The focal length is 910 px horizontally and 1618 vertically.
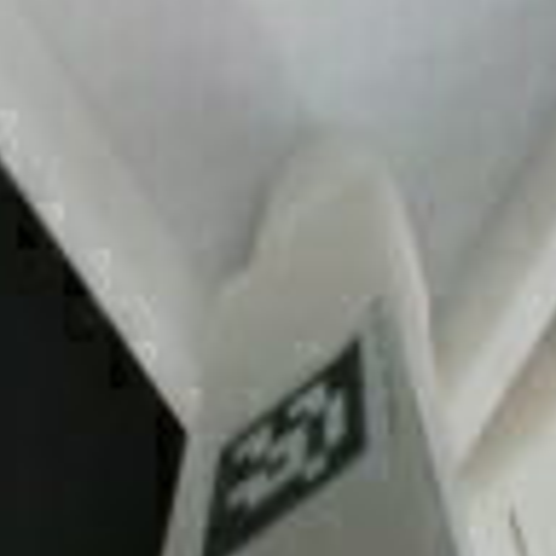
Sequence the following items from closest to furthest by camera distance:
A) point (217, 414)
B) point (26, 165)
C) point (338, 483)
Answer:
point (338, 483)
point (217, 414)
point (26, 165)

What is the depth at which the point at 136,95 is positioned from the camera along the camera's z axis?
0.184 meters

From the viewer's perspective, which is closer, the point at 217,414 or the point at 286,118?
the point at 217,414

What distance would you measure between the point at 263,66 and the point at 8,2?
0.155 feet

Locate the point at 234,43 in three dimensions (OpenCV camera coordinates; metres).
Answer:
(-0.008, -0.026, 0.182)

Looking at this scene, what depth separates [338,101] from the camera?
0.183 m

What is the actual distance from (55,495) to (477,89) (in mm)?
102

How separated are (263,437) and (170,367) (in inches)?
2.26

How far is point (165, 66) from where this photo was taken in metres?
0.183

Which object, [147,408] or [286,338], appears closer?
[286,338]

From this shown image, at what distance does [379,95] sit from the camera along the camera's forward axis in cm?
18.2

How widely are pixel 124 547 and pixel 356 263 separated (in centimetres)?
9.0

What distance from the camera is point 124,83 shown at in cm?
18.4

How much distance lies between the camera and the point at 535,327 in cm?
16.2

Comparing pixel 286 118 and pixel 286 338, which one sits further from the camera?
pixel 286 118

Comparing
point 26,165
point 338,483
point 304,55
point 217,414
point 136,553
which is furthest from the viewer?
point 136,553

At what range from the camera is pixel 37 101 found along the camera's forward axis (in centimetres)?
16.6

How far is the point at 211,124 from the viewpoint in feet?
0.606

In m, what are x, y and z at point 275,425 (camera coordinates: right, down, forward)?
(0.000, 0.010, 0.112)

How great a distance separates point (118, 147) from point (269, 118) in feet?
0.099

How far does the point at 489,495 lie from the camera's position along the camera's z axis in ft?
0.546

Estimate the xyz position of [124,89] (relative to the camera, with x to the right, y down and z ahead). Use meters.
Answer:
(-0.030, -0.021, 0.184)

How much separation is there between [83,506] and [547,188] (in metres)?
0.105
